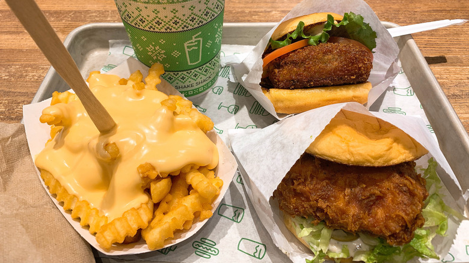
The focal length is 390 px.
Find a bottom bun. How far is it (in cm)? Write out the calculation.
Pixel: (315, 96)
Opposite edges: (267, 98), (369, 90)
Apparent size = √((369 − 267)² + (98 − 90)²) = 102 px
Physical size ≈ 9.4 cm
Distance = focal length × physical size ÷ apparent size = 390 × 9.4 ÷ 102 = 35.9 cm
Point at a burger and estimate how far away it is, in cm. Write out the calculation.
Pixel: (317, 62)
Opposite edges: (261, 86), (375, 36)
Apparent size = √((375 − 261)² + (86 − 36)²) = 124 px
Physical size ≈ 11.6 cm
Distance = focal length × physical size ÷ apparent size = 390 × 11.6 ÷ 124 = 36.5 cm
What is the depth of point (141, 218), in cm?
26.8
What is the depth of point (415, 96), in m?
0.397
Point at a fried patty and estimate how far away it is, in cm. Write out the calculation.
Pixel: (355, 197)
Opposite edges: (278, 185), (421, 208)
Apparent size = √((421 − 278)² + (208 − 185)²) = 145 px
Physical size ≈ 10.7 cm
Distance = focal length × physical size ÷ apparent size = 390 × 10.7 ÷ 145 = 28.8 cm
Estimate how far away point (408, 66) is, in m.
0.417
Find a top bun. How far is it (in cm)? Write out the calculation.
Pixel: (364, 142)
Opposite edges: (316, 137), (427, 151)
Apparent size = √((427 − 316)² + (151 − 137)²) = 112 px
Physical size ≈ 8.2 cm
Distance = focal length × physical size ÷ apparent size = 390 × 8.2 ÷ 112 = 28.6 cm
